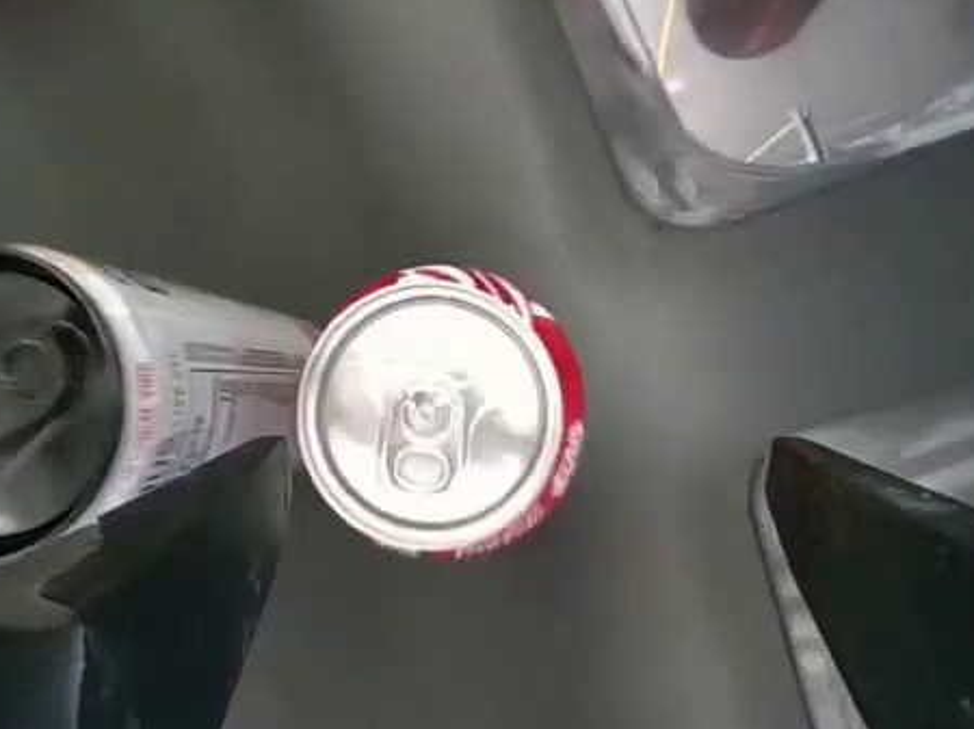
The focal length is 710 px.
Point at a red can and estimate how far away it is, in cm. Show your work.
Pixel: (440, 412)
Edges: (440, 267), (440, 554)
Apparent size = 554 - 267 = 287 px
True size ~ 5.6 cm
Distance from the camera = focal length * true size / apparent size = 710 * 5.6 / 287 = 13.9 cm
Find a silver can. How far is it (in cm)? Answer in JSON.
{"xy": [18, 422], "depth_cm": 12.2}
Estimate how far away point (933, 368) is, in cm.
24.9
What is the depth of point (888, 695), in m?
0.080
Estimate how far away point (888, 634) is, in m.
0.079
